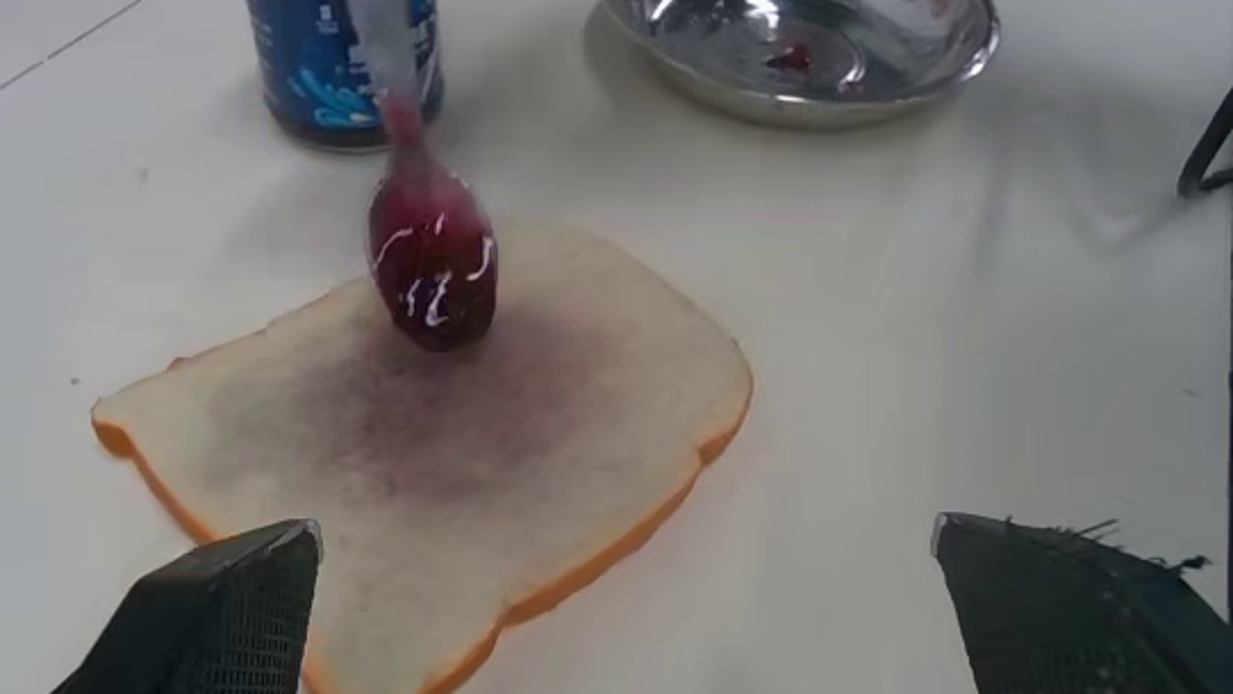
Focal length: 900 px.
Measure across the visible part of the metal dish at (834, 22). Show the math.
Real size ≈ 12.8 cm
Opposite edges: (613, 22), (999, 22)
Size in pixels = 999 − 613 = 386 px
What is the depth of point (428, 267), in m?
0.199
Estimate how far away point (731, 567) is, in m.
0.194
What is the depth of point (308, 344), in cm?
21.9
